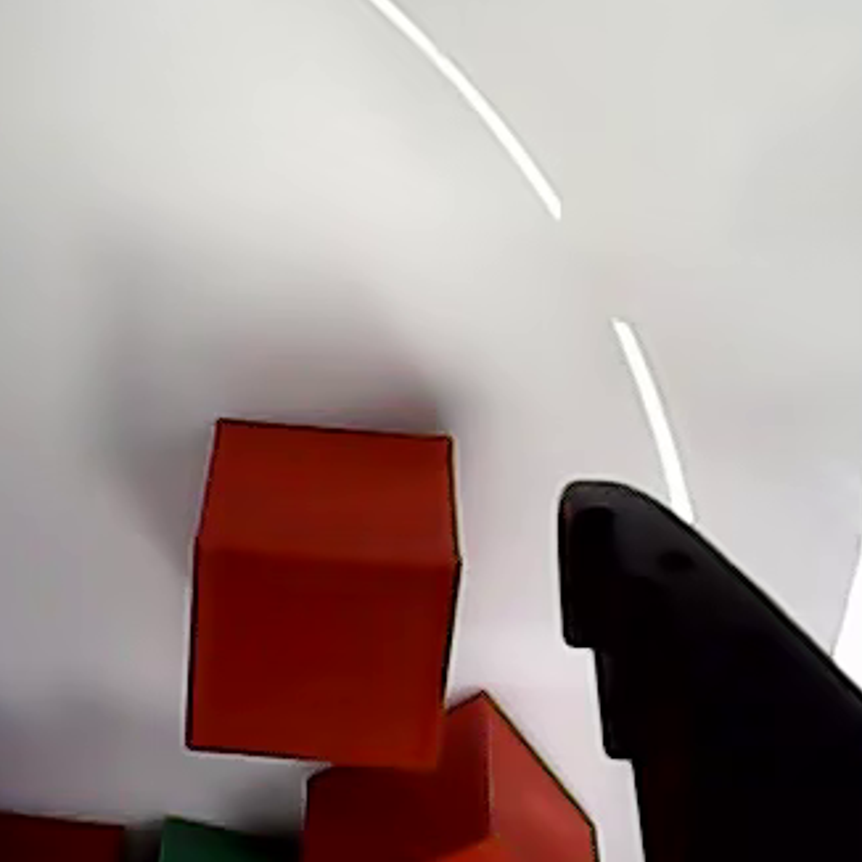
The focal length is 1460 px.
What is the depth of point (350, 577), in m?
0.115
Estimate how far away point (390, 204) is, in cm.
13.1
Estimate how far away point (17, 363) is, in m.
0.136
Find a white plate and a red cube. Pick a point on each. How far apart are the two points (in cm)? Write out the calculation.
White plate: at (339, 14), depth: about 12.5 cm
Red cube: at (329, 561), depth: about 11.4 cm
Difference across the image: about 4.5 cm
Depth difference = 12.5 - 11.4 = 1.1 cm
Straight-line distance = sqrt(difference across the image^2 + depth difference^2) = sqrt(4.5^2 + 1.1^2) = 4.6 cm
